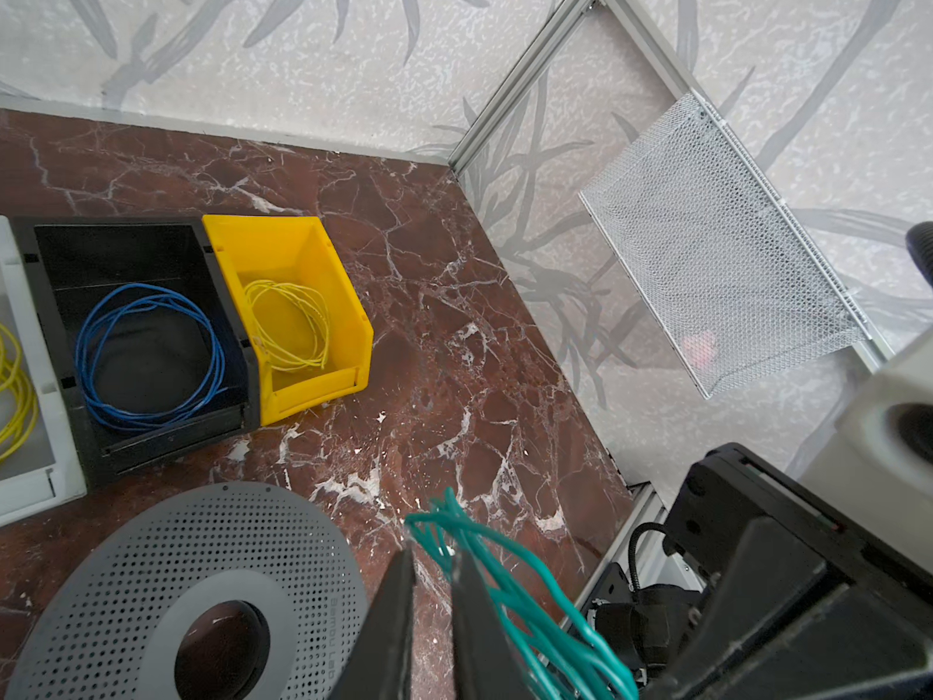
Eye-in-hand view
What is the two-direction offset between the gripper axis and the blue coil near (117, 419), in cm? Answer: Aligning the claw with the blue coil near (117, 419) in the end effector's frame takes 25 cm to the left and 10 cm down.
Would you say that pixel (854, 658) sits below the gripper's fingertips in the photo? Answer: Yes.
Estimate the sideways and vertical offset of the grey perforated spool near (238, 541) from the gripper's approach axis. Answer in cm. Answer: It's 13 cm to the left and 15 cm down in the gripper's frame.
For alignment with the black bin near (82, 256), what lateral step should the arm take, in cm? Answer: 28 cm to the left, approximately.
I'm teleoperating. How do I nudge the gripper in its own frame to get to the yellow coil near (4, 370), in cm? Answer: The TCP reaches the yellow coil near (4, 370) after a tool-frame translation of 28 cm to the left, 4 cm down and 17 cm forward.
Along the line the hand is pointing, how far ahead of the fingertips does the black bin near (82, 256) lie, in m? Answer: About 0.26 m along the axis.
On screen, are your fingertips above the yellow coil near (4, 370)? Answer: No.
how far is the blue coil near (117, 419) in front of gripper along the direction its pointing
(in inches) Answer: 8 in.
